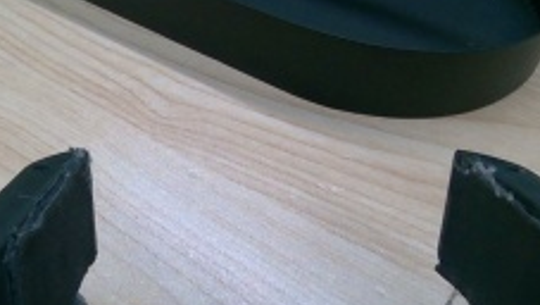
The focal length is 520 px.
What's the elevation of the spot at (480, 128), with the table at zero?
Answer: 0.000 metres.
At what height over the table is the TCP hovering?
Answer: 0.039 metres.
